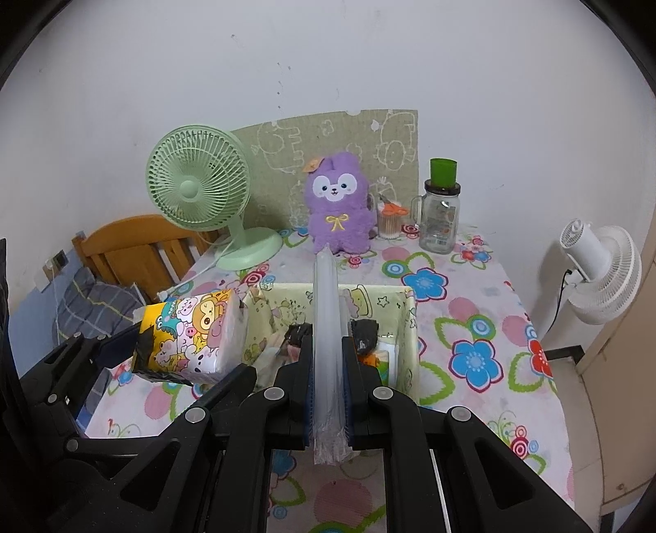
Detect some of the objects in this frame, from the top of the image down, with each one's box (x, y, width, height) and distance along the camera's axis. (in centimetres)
green desk fan: [146, 125, 136, 146]; 36.5 cm
purple plush toy: [305, 152, 71, 102]; 48.3 cm
glass mason jar: [411, 159, 49, 95]; 43.8 cm
wooden chair: [72, 215, 147, 86]; 77.2 cm
black plastic bag: [351, 319, 28, 38]; 27.6 cm
black plastic bag: [285, 323, 28, 25]; 30.0 cm
black plastic bag: [132, 326, 62, 60]; 11.9 cm

